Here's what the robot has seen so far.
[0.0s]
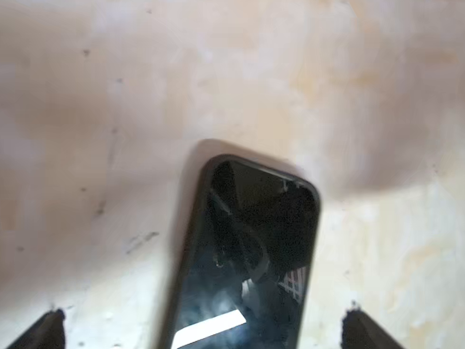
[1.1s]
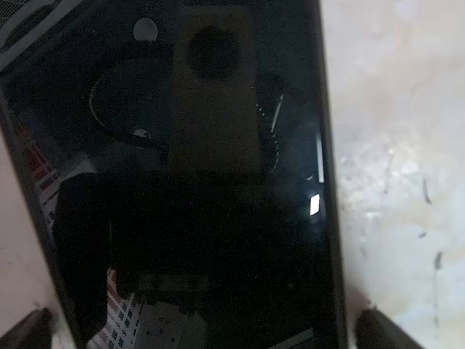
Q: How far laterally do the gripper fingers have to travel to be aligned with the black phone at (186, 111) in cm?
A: Looks like 0.3 cm left.
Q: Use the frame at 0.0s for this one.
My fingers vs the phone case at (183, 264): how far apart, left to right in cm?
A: It comes to 0.8 cm left.
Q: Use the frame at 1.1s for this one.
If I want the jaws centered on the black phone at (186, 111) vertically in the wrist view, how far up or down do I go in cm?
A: Estimate: 5.8 cm up.
